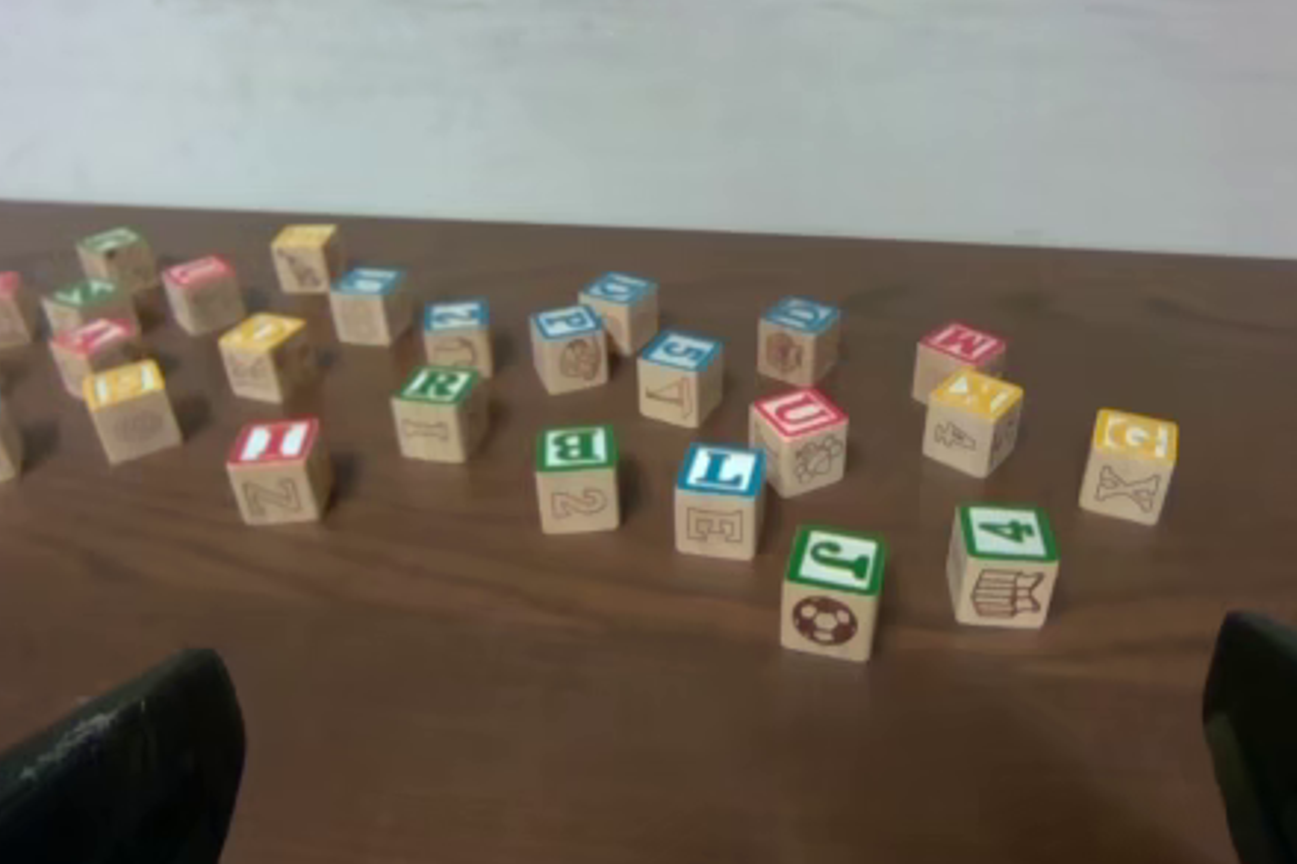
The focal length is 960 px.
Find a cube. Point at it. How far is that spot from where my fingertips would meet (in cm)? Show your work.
Where the fingertips would meet: at (695, 724), depth ≈ 9.5 cm
Cube: at (835, 567), depth ≈ 31.3 cm
Forward = object depth − fingertip depth = 31.3 − 9.5 = 21.8 cm
Right of the fingertips ≈ 4.5 cm
Down from the fingertips ≈ 2.9 cm
Straight-line distance = √(forward² + right² + down²) = √(21.8² + 4.5² + 2.9²) = 22.4 cm
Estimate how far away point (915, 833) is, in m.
0.264
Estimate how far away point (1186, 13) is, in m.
0.527
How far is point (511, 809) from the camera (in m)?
0.271
